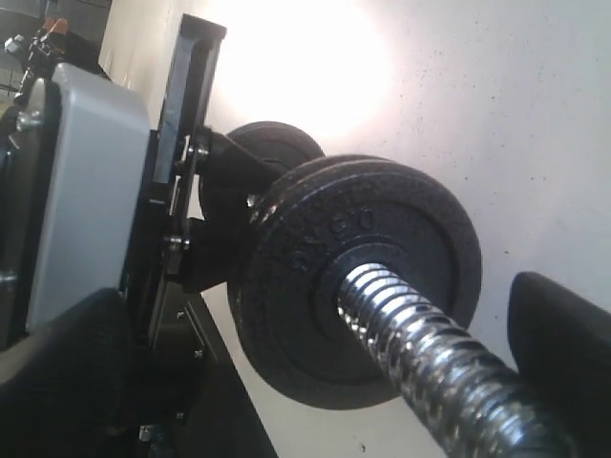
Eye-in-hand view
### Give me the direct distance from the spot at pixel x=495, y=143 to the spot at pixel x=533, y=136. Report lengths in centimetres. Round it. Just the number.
2

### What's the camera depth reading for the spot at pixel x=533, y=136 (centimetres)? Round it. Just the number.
22

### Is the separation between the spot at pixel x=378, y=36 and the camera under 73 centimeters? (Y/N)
Y

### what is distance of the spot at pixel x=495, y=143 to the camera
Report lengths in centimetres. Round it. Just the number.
23

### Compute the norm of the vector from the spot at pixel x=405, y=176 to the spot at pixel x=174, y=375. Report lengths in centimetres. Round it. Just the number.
39

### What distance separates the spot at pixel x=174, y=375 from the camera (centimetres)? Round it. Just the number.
46

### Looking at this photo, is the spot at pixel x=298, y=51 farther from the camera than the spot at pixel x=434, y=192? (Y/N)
Y

